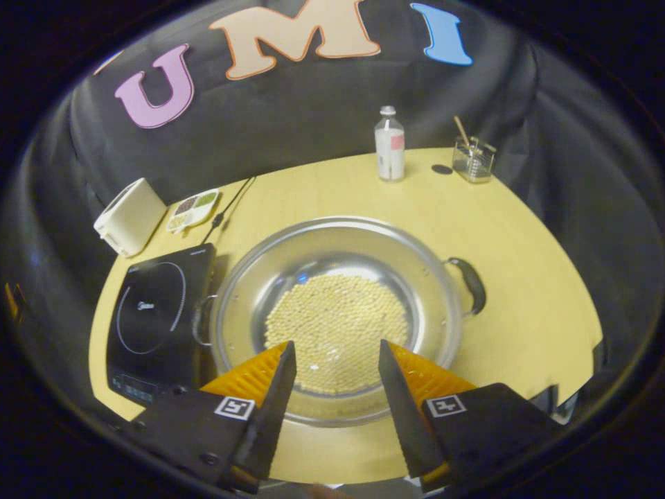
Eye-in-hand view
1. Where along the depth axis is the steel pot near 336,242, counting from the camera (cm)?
31.0
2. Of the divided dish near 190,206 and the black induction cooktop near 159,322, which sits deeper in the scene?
divided dish
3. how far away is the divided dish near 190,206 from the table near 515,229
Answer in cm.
80.8
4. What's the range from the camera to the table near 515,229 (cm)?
32.5
